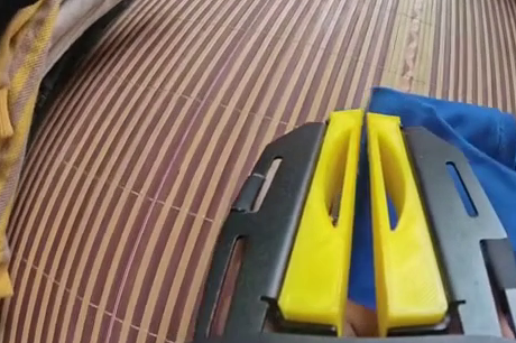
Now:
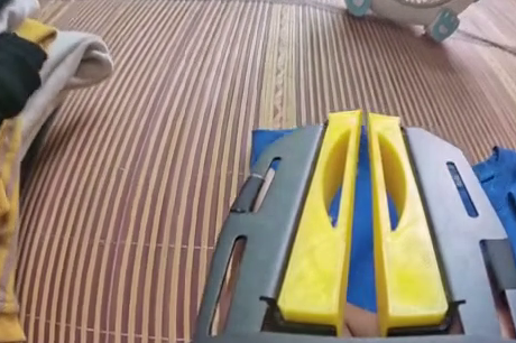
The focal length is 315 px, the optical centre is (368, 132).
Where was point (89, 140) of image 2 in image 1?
[152, 52]
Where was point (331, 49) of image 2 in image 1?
[478, 6]
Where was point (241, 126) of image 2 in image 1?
[360, 70]
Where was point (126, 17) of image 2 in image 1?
out of view
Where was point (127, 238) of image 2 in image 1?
[169, 193]
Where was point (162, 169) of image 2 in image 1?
[239, 109]
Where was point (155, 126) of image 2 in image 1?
[243, 48]
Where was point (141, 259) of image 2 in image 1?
[182, 228]
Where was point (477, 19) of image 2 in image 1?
out of view
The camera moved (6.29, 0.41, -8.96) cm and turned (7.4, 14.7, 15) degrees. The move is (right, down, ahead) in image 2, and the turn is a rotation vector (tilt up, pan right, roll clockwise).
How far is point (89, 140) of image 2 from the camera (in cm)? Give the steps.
Same point in image 1: (152, 52)
Lens distortion: too large to triangulate
Estimated depth: about 27.4 cm
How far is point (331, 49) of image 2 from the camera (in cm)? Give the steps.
Same point in image 1: (478, 6)
Lens distortion: too large to triangulate
Estimated depth: about 51.6 cm
